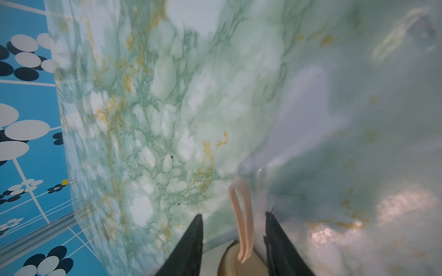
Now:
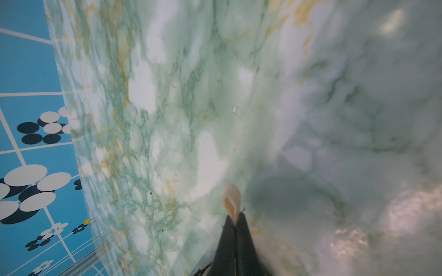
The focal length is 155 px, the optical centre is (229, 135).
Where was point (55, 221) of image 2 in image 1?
[27, 177]
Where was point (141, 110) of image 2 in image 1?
[184, 31]
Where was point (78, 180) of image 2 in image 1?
[59, 133]
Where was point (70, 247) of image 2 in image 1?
[43, 207]
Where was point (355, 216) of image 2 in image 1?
out of view
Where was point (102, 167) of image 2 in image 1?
[97, 118]
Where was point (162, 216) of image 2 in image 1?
[182, 187]
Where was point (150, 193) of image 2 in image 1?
[170, 157]
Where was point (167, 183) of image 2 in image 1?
[204, 145]
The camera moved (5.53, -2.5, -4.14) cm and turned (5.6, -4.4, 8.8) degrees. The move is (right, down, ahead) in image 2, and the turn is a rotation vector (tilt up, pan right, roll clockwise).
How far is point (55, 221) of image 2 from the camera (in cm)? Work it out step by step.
Same point in image 1: (27, 177)
Lens distortion: small, but non-square pixels can throw off triangulation
Depth ≈ 45.1 cm
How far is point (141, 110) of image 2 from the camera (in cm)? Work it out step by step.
Same point in image 1: (184, 31)
Lens distortion: small, but non-square pixels can throw off triangulation
Depth ≈ 14.8 cm
